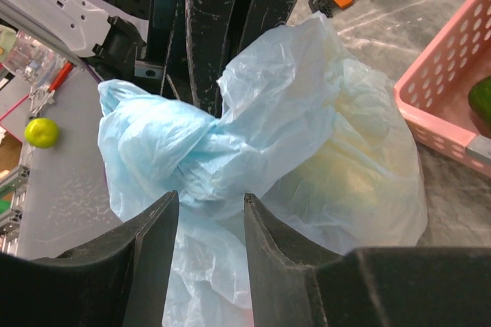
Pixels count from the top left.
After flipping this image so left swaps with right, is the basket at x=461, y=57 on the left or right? Left.
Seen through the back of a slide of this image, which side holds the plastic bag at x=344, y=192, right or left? Left.
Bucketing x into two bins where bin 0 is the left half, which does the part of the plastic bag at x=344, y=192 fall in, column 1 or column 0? Column 1.
